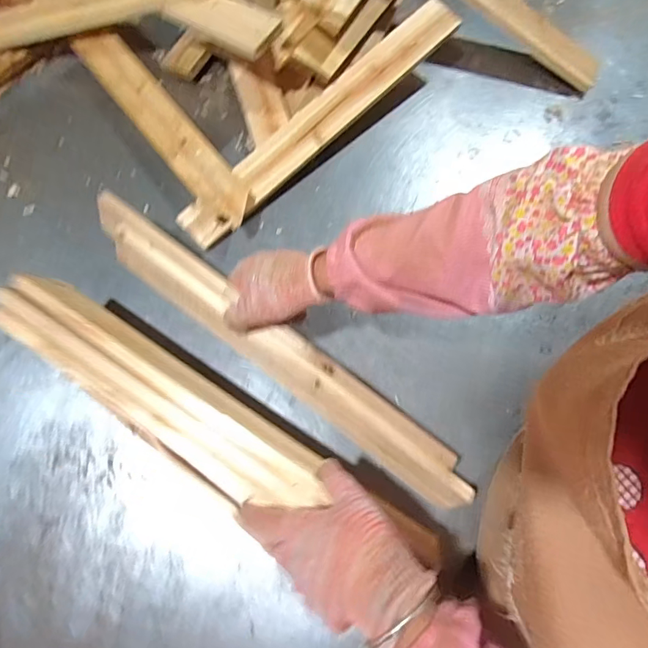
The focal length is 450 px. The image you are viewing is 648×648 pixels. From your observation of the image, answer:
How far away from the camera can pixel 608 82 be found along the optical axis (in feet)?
2.26

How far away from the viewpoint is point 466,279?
389mm

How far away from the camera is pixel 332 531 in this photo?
0.35 meters

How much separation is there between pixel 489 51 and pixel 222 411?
701mm

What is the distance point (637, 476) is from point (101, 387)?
1.350ft

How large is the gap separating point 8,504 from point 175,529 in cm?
19.2

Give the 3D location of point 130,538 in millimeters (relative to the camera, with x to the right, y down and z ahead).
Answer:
(-220, 244, 513)

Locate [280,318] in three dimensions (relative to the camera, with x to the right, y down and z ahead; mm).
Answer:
(-45, -6, 471)

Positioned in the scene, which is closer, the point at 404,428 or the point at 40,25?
the point at 404,428

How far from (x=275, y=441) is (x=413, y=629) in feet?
0.65

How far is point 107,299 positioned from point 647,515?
0.59 m

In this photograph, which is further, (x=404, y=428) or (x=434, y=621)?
(x=404, y=428)

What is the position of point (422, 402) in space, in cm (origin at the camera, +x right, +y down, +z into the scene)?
(12.4, 9.9, 56.9)

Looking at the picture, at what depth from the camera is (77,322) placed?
1.471 ft

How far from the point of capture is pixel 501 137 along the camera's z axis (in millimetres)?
682

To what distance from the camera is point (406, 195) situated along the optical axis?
2.172 ft

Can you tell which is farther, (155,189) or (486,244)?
(155,189)

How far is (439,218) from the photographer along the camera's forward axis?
0.39 meters

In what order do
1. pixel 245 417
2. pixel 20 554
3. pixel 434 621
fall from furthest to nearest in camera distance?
pixel 20 554 → pixel 245 417 → pixel 434 621

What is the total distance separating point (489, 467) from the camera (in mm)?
539

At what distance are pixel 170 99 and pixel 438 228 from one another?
1.520 feet

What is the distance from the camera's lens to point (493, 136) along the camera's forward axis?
2.238ft

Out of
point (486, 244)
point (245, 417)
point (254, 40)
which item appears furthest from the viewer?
point (254, 40)
